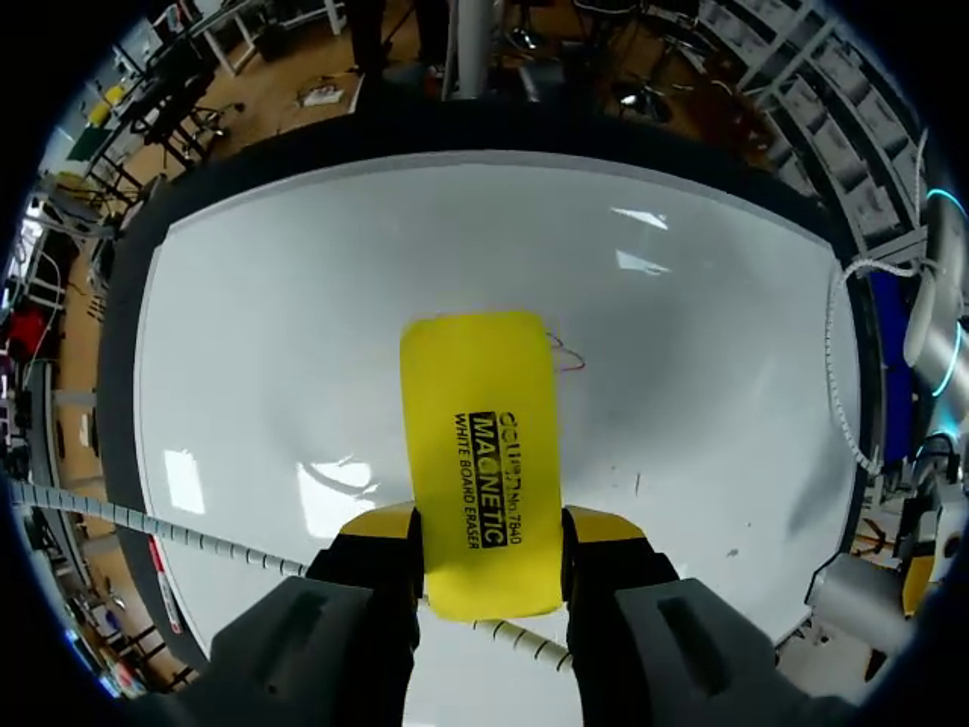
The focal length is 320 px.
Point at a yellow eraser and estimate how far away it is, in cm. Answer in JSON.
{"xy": [476, 371], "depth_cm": 9.8}
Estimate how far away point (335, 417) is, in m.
0.178
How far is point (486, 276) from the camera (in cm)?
19.2
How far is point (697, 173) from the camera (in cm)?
21.5
